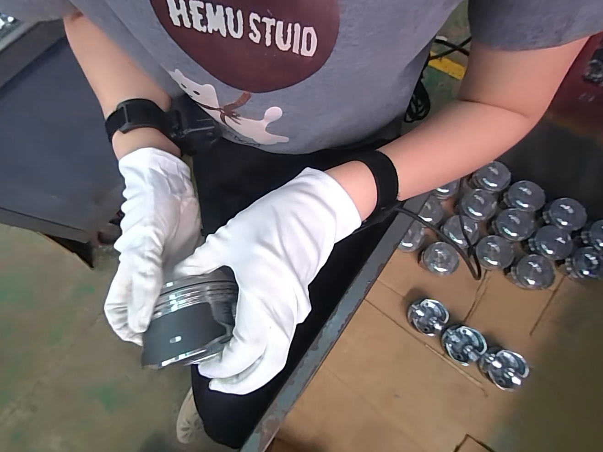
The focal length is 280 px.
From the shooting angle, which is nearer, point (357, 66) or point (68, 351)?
point (357, 66)

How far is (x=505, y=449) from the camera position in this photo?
24.20 inches

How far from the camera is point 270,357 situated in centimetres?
18.1

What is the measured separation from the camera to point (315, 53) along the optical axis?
0.186 meters

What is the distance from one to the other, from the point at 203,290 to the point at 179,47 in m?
0.179

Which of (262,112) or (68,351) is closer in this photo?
(262,112)

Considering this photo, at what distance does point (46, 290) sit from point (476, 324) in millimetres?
1413

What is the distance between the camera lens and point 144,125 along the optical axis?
10.01 inches

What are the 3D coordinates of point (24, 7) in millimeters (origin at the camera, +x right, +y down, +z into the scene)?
(-240, -189, 239)

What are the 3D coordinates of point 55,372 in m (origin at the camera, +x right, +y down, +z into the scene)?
(-0.816, 0.485, 0.916)

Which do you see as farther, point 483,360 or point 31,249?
point 31,249

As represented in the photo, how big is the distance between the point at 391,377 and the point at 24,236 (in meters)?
1.375

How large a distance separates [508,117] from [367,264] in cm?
18.8

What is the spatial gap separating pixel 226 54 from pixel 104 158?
77.2 cm

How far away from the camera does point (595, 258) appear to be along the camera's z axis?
648 mm

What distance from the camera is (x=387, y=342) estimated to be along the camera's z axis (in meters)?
0.713

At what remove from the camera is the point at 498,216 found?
719 mm

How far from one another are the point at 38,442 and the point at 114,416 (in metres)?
0.233

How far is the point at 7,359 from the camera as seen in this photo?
937 mm

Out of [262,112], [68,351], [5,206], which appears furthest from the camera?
[68,351]

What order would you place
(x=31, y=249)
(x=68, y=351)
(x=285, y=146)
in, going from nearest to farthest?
(x=285, y=146)
(x=68, y=351)
(x=31, y=249)

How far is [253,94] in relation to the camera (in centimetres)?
22.8

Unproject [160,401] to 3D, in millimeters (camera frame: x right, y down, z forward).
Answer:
(-446, 556, 875)
